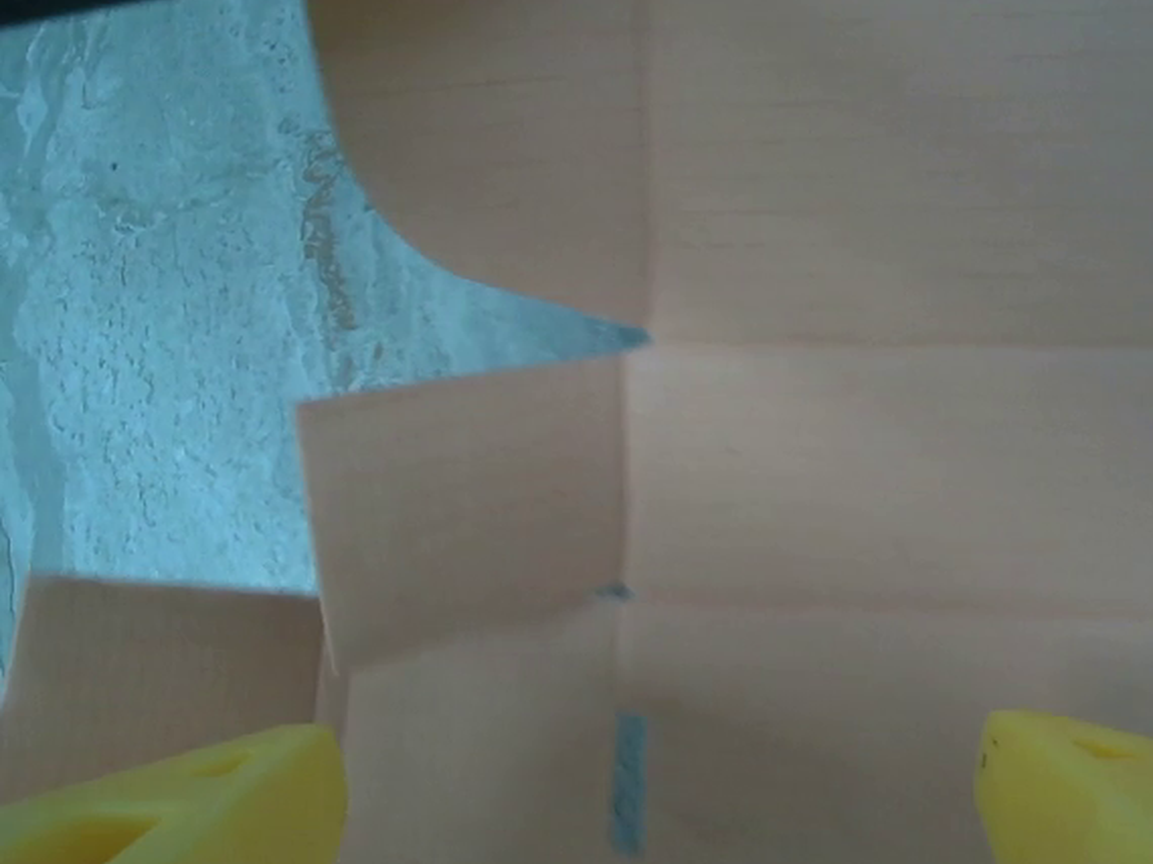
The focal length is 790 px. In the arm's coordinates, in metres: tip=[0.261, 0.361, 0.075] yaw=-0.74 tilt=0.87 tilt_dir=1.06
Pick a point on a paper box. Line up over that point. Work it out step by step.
Paper box: at (941, 458)
Spot straight below the gripper: (738, 766)
Offset right in the image: about 0.039 m
Offset up in the image: about 0.041 m
Image right, in the arm's axes = (cos(yaw), sin(yaw)) = (cos(-0.74), sin(-0.74)) = (0.738, -0.674)
Image up, in the arm's axes = (-sin(yaw), cos(yaw)) = (0.674, 0.738)
Move = offset right * image right + offset up * image up = 0.039 * (0.738, -0.674) + 0.041 * (0.674, 0.738) = (0.056, 0.004) m
Target = tip + move = (0.261, 0.361) + (0.056, 0.004) = (0.317, 0.365) m
Length of the move = sqrt(0.056^2 + 0.004^2) = 0.056 m
Lined up already (within 0.02 m)? 0.056 >= 0.02, so no
